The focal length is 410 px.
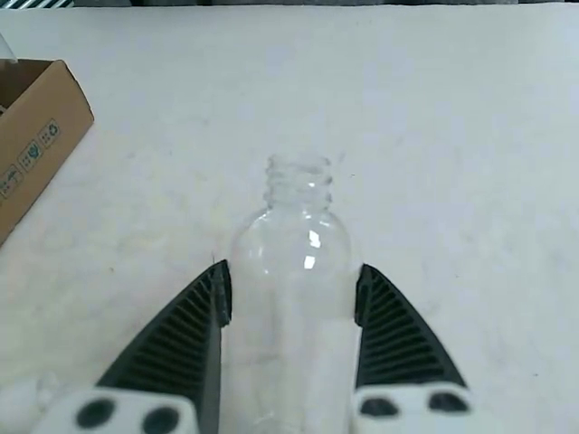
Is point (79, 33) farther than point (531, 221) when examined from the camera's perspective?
Yes

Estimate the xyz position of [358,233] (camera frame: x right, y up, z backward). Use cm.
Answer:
(3.4, -0.9, -23.0)

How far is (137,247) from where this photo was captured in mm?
235

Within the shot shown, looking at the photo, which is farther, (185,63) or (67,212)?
(185,63)

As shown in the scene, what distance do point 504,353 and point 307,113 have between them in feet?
0.644

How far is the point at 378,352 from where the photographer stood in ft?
0.306

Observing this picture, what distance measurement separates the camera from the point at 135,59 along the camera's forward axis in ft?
1.169

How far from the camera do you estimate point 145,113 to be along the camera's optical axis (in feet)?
1.015

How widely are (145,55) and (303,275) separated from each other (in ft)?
0.886

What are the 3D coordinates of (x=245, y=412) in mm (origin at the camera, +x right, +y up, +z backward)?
(-22, -82, -172)

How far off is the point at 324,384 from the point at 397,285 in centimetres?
6.5

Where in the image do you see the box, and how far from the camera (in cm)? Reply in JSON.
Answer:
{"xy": [36, 136], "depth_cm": 25.2}

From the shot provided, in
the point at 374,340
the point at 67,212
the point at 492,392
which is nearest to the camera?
the point at 374,340

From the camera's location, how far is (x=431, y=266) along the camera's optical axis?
21.6 centimetres

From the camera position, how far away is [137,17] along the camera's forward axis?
15.88 inches

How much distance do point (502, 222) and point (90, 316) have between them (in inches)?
8.96

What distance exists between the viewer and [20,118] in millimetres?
238

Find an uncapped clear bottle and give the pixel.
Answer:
(291, 231)

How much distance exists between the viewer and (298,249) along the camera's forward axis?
212 millimetres
